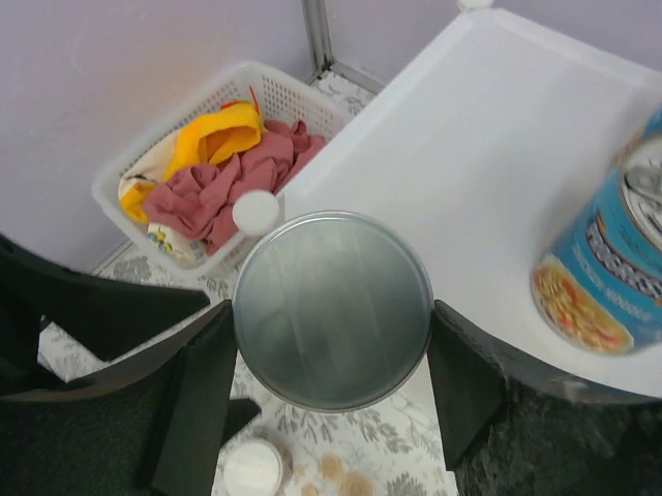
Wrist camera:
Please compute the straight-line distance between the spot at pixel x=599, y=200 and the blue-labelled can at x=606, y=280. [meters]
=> 0.039 meters
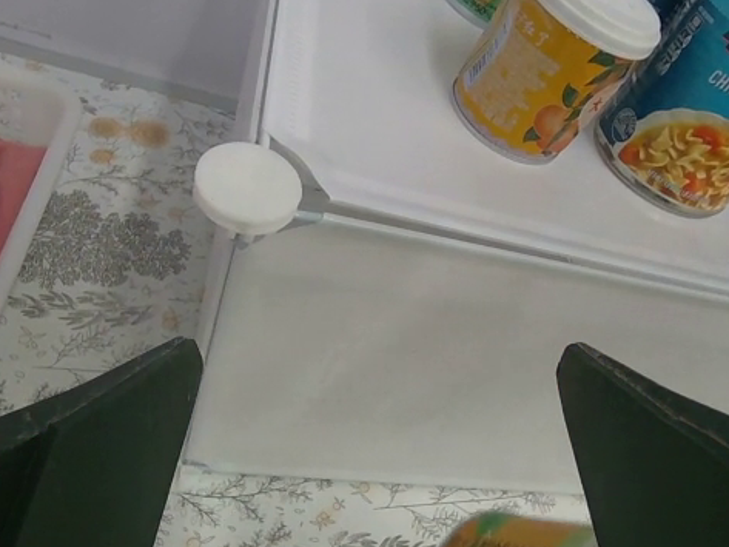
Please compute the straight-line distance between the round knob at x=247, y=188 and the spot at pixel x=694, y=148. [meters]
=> 0.212 meters
